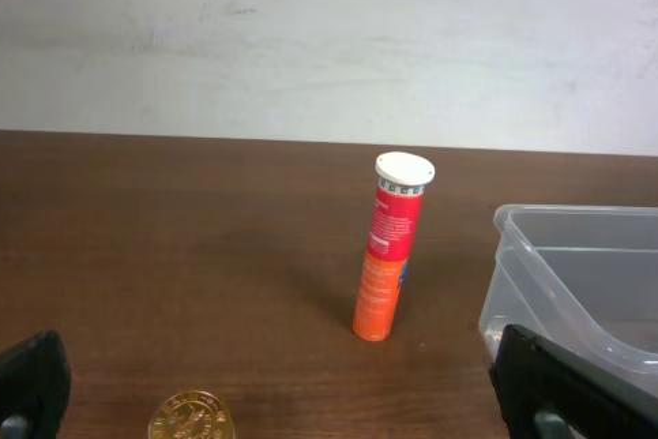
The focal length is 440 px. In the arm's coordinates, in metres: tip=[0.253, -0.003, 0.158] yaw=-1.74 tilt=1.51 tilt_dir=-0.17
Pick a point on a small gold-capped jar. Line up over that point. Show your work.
Small gold-capped jar: pixel (192, 417)
Going straight down, the gripper lands: below the image
Offset right in the image ≈ -0.045 m
Offset up in the image ≈ 0.095 m
Image right, in the arm's axes = (cos(yaw), sin(yaw)) = (cos(-1.74), sin(-1.74)) = (-0.168, -0.986)
Image up, in the arm's axes = (-sin(yaw), cos(yaw)) = (0.986, -0.168)
Move = offset right × image right + offset up × image up = -0.045 × (-0.168, -0.986) + 0.095 × (0.986, -0.168) = (0.101, 0.028) m
Target = tip + move = (0.253, -0.003) + (0.101, 0.028) = (0.354, 0.025) m
Distance to move = √(0.101² + 0.028²) = 0.105 m
Lined up before the move (within 0.02 m)? 0.105 ≥ 0.02, so no
